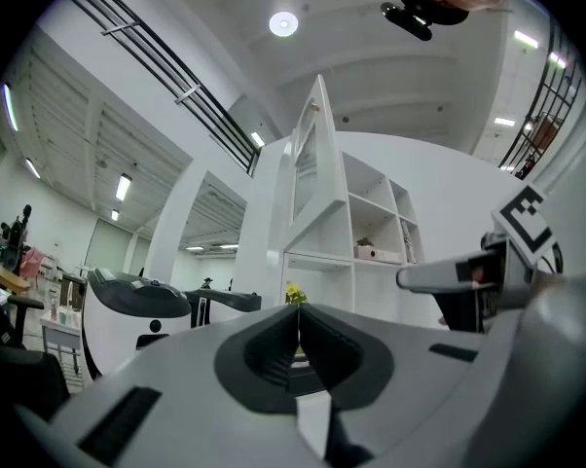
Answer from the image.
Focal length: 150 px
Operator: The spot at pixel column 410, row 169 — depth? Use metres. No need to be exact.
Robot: Approximately 1.17m.
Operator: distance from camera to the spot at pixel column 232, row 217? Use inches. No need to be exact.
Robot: Its depth is about 123in.
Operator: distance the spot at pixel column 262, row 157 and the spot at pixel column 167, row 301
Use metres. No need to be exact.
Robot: The distance is about 2.68m.
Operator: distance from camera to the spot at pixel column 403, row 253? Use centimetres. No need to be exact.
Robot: 69cm from the camera.
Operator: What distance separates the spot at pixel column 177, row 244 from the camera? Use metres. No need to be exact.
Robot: The camera is 1.17m from the spot at pixel column 177, row 244.
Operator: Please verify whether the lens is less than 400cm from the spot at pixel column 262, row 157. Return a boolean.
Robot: True
